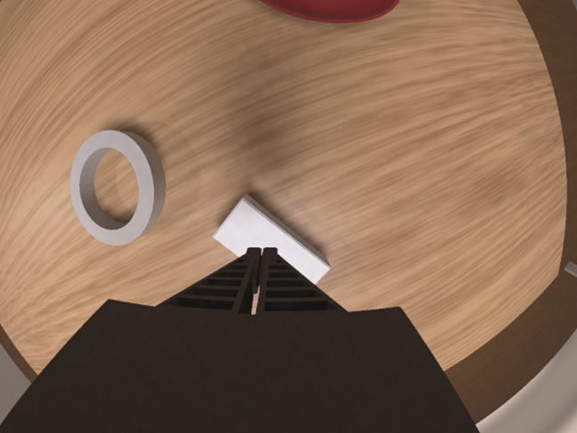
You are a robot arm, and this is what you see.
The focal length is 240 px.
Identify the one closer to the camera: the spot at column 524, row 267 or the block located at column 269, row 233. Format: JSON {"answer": "block located at column 269, row 233"}
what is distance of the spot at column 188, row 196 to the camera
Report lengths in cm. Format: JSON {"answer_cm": 20}
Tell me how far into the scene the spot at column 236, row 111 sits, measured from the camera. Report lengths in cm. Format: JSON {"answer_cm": 18}
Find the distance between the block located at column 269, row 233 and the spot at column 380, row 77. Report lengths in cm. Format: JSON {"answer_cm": 17}
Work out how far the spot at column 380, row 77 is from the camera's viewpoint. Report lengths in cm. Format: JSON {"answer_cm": 18}
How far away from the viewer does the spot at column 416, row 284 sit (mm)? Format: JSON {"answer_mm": 234}
